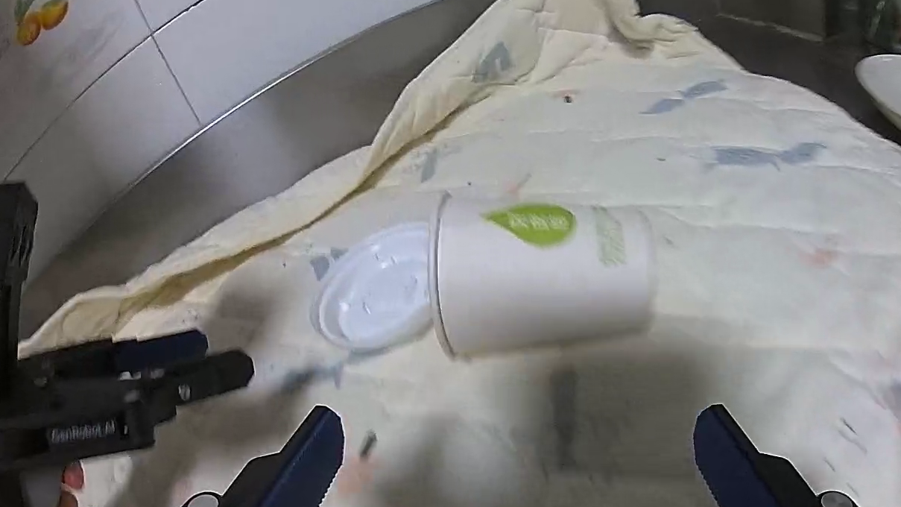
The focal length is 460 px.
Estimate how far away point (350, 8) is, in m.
0.34
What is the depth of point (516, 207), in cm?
17.8
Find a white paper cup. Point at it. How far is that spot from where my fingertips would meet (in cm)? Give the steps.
Where the fingertips would meet: at (518, 411), depth ≈ 12.9 cm
White paper cup: at (518, 273), depth ≈ 16.7 cm
Ahead = object depth - fingertip depth = 16.7 - 12.9 = 3.8 cm
Right of the fingertips ≈ 0.0 cm
Down from the fingertips ≈ -4.1 cm
Straight-line distance = √(ahead² + right² + down²) = √(3.8² + 0.0² + (-4.1)²) = 5.6 cm
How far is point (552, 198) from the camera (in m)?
0.29
